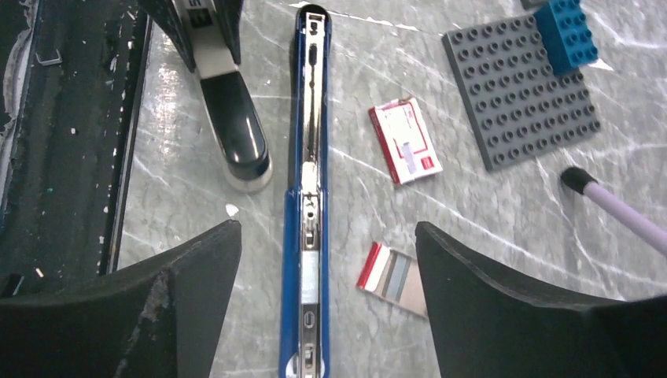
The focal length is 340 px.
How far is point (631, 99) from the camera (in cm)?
34.9
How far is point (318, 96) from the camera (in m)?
0.254
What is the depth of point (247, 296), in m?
0.251
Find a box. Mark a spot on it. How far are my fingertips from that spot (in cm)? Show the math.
Where the fingertips would meet: pixel (326, 230), depth ≈ 14.9 cm
Box: pixel (399, 125), depth ≈ 27.6 cm
Ahead = object depth - fingertip depth = 27.6 - 14.9 = 12.7 cm
Right of the fingertips ≈ 5.4 cm
Down from the fingertips ≈ -6.8 cm
Straight-line distance = √(ahead² + right² + down²) = √(12.7² + 5.4² + (-6.8)²) = 15.4 cm
